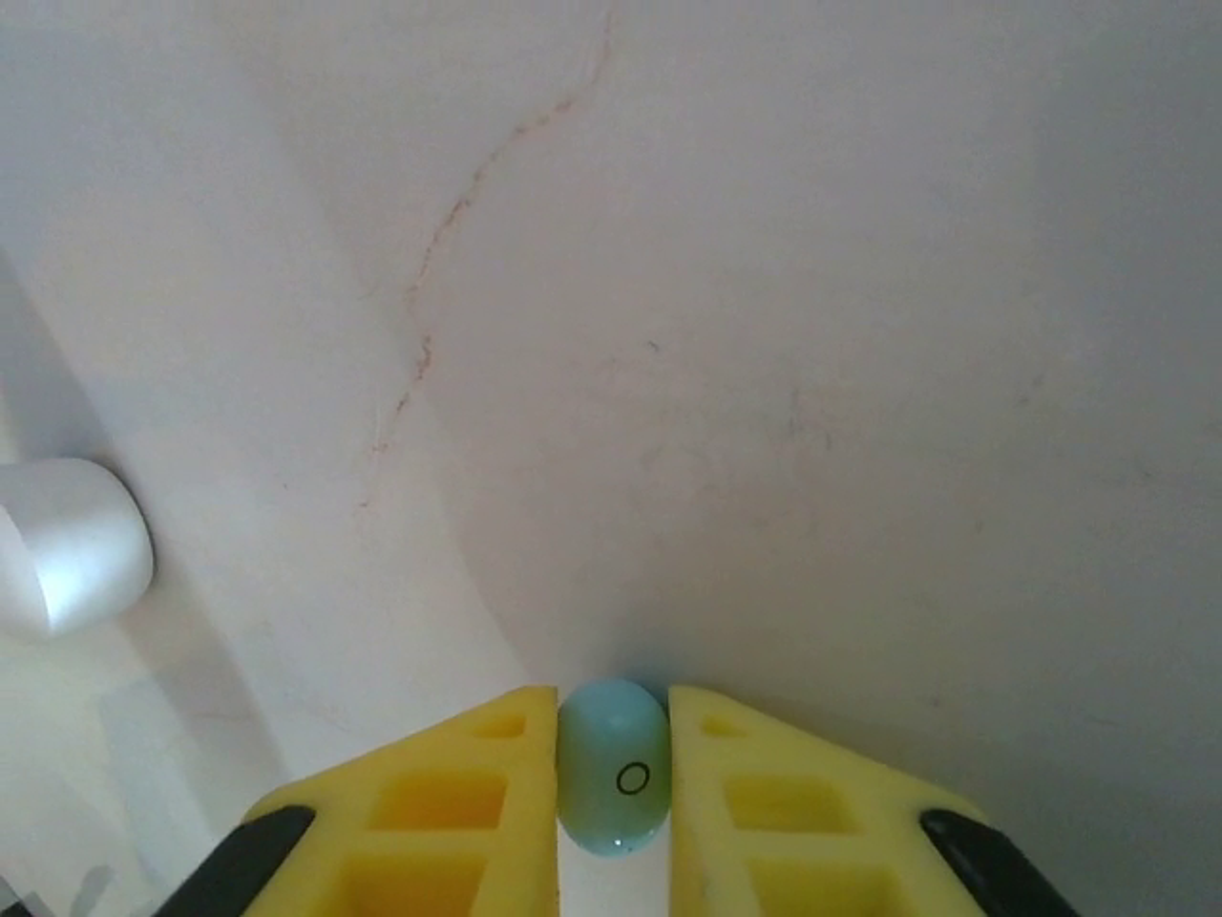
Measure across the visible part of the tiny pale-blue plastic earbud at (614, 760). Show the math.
Actual size ≈ 2.0 cm
Edge pixels: (614, 679), (614, 854)
Size in pixels = 854 - 679 = 175 px
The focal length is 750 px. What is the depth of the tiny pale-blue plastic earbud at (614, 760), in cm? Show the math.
Distance = focal length · actual size / size in pixels = 750 · 2.0 / 175 = 8.6 cm
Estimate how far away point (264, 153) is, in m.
0.110
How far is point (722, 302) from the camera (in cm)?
7.5
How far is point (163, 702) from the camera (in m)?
0.202
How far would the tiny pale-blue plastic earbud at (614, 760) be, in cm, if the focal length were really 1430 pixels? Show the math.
Distance = focal length · actual size / size in pixels = 1430 · 2.0 / 175 = 16.3 cm
